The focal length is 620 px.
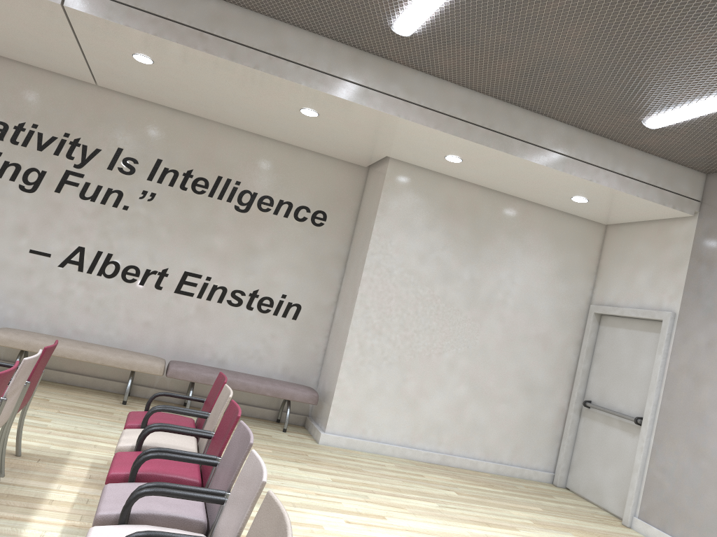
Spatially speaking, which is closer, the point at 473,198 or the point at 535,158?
the point at 535,158

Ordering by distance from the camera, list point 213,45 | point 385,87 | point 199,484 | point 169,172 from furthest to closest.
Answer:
point 169,172 > point 385,87 > point 213,45 > point 199,484

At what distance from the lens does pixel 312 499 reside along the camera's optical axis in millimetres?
5164

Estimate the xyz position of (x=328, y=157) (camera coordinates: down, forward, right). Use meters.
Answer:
(-1.47, 8.19, -0.39)

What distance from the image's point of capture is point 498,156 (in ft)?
21.1

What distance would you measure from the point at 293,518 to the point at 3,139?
5.50 m

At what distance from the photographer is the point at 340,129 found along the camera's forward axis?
680cm

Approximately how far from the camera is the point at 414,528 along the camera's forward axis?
5.03 metres

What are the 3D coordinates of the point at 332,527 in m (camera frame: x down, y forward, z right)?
(1.93, 4.62, -0.20)

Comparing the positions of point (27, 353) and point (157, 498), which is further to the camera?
point (27, 353)

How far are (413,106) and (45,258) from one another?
4591 mm

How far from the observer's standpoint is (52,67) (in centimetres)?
702

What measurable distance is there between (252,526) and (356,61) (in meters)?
4.59

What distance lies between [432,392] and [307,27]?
4.47 m

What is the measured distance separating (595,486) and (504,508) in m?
1.83

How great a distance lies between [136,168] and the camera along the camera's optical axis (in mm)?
7519

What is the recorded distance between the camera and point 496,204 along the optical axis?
794 cm

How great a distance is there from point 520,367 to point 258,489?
6164mm

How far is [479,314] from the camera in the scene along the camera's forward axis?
7870 mm

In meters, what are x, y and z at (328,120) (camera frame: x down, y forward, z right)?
(-1.57, 6.57, -0.31)

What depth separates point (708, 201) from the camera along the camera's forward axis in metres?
6.85

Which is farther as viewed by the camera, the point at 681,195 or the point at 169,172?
the point at 169,172

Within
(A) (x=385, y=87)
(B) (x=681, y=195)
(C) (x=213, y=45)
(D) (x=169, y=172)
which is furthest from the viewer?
(D) (x=169, y=172)
